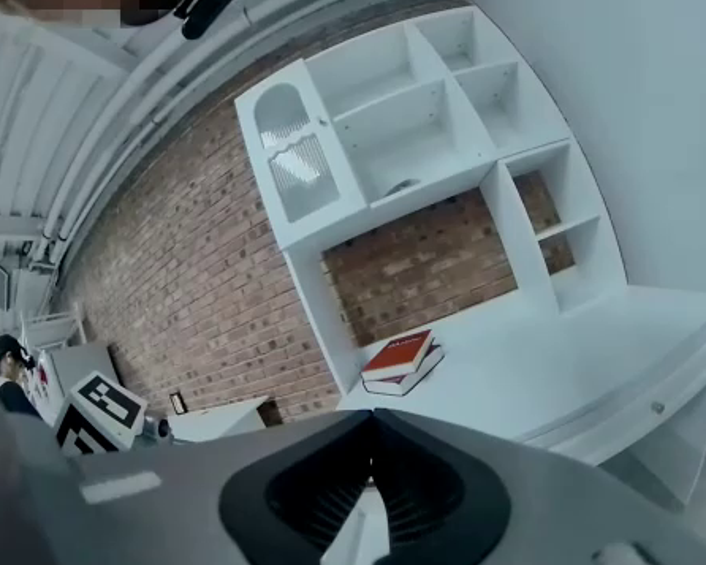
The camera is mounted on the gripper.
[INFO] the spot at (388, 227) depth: 96.6 cm
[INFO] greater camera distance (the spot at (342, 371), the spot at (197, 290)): the spot at (197, 290)
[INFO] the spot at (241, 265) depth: 115.3 cm
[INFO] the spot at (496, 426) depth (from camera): 32.4 cm
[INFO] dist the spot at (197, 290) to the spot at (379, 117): 125.0 cm
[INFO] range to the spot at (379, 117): 73.3 cm
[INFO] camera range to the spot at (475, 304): 89.7 cm
